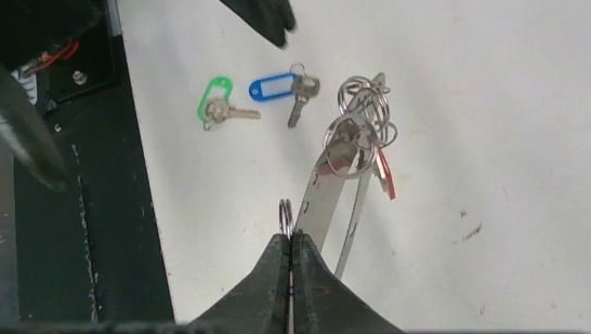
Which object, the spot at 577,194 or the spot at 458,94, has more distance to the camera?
The spot at 458,94.
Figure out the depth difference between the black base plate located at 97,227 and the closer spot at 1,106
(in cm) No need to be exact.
27 cm.
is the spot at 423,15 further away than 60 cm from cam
No.
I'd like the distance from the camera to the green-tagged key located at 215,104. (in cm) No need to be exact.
43 cm.
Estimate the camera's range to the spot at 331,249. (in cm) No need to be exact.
35 cm.
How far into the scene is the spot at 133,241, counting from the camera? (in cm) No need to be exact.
38 cm.
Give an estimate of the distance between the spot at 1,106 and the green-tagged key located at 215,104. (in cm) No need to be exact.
30 cm.
